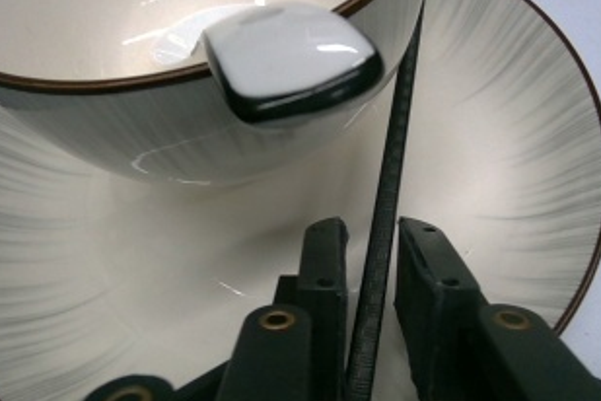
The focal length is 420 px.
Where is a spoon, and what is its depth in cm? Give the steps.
Position in the image: (290, 59)
Endpoints: (216, 76), (366, 39)
Span in the image = √((366 - 216)² + (76 - 39)²) = 154 px
True span ≈ 1.8 cm
Distance from the camera = focal length × true span / span in the image = 420 × 1.8 / 154 = 4.9 cm
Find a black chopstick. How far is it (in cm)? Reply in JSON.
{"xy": [382, 238], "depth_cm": 8.4}
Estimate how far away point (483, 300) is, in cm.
7.3
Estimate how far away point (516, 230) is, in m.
0.115
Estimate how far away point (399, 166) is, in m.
0.091
